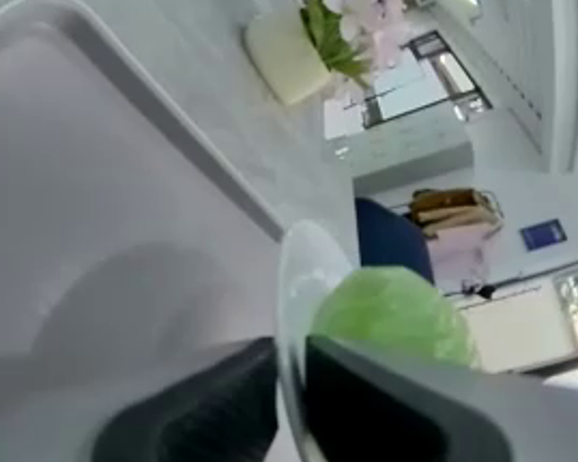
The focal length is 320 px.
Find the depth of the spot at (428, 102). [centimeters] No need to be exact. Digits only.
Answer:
444
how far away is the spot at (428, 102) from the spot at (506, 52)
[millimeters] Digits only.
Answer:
1337
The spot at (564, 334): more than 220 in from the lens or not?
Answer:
No.
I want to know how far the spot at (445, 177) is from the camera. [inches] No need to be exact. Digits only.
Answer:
161
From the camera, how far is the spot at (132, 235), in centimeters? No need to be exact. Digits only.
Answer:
16
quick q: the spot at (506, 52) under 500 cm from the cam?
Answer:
Yes.
